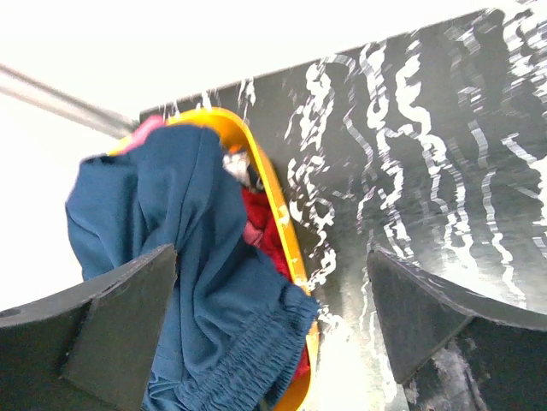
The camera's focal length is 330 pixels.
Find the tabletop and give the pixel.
(427, 154)
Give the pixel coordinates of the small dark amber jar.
This image doesn't seem to have a small dark amber jar in it.
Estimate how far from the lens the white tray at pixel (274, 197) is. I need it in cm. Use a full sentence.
I can't answer that: there isn't a white tray in the photo.
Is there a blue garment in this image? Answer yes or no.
yes
